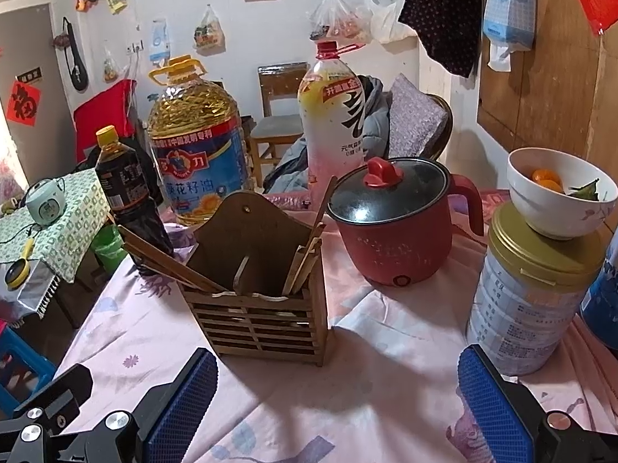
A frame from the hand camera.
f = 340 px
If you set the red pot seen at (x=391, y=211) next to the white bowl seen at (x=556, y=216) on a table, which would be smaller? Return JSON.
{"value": "white bowl"}
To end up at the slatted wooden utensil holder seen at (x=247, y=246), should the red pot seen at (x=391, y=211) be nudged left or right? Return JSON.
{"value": "left"}
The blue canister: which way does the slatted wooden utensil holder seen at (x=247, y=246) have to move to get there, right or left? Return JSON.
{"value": "right"}
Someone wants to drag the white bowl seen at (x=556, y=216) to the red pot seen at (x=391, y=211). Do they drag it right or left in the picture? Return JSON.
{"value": "left"}
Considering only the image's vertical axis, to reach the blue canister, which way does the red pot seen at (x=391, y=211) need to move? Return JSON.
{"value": "down"}
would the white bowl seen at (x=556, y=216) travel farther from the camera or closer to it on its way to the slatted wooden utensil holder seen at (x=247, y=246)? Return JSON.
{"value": "farther"}
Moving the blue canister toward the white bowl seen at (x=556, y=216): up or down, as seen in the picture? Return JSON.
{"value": "up"}
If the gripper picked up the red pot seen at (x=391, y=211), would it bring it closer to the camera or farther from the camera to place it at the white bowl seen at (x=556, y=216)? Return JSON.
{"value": "closer"}
